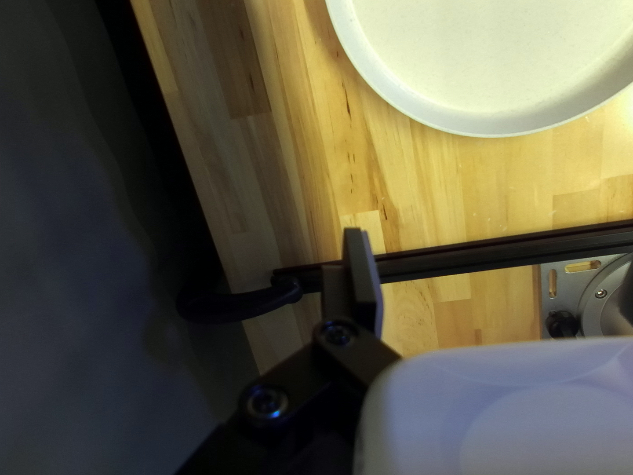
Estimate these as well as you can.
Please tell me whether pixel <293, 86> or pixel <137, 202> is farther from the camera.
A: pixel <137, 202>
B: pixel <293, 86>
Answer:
A
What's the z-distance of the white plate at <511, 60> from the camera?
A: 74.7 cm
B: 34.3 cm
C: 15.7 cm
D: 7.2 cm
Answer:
B
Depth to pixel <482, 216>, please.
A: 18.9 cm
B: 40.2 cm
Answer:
B
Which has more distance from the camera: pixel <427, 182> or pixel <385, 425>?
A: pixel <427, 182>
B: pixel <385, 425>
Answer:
A
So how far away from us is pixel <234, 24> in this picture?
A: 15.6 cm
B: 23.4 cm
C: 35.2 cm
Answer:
C
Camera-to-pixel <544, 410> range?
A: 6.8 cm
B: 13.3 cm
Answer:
A
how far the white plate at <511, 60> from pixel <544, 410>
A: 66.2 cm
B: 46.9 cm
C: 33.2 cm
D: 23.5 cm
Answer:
C
